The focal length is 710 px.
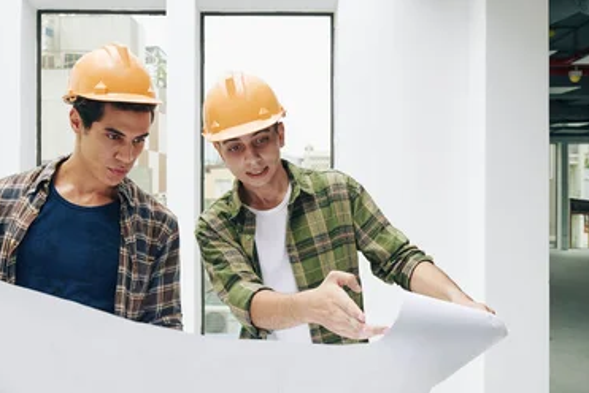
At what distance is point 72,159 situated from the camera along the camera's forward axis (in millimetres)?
1359

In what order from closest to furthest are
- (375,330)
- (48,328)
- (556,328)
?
1. (48,328)
2. (375,330)
3. (556,328)

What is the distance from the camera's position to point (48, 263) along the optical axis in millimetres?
1280

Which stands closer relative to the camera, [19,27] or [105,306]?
[105,306]

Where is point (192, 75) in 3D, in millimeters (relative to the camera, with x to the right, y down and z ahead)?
(-491, -583, 3443)

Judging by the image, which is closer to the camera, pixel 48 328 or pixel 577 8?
pixel 48 328

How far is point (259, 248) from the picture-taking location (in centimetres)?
143

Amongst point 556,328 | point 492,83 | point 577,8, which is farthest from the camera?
point 556,328

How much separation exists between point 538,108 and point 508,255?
0.68 meters

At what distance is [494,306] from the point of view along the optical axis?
127 inches

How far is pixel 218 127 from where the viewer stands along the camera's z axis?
4.28 feet

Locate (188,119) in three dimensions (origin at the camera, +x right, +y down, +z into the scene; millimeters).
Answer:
(-516, -371, 3444)

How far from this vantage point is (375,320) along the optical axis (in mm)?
3378

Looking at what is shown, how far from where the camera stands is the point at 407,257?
1.40 metres

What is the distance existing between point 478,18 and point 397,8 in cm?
39

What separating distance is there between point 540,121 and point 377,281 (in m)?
1.06

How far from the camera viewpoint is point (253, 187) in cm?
139

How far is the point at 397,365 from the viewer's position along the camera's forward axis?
99 centimetres

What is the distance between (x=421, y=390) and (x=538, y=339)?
243 cm

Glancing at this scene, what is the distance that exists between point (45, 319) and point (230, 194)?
1.85 feet

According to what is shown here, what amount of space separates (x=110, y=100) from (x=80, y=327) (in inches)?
17.9

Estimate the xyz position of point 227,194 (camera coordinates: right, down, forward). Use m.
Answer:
(-0.13, 0.00, 1.43)

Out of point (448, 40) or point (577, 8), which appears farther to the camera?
point (577, 8)
